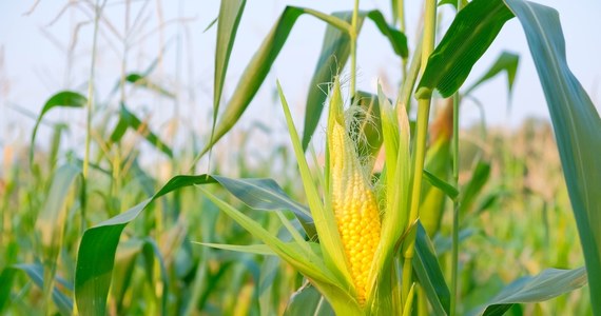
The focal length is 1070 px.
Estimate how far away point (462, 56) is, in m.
1.021
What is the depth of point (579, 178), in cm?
78.8
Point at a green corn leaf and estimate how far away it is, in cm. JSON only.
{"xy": [313, 196], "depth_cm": 100.0}
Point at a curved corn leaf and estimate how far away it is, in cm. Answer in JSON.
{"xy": [263, 67], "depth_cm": 118.2}
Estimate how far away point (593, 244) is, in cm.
76.7
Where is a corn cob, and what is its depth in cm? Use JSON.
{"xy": [353, 209], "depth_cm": 101.0}
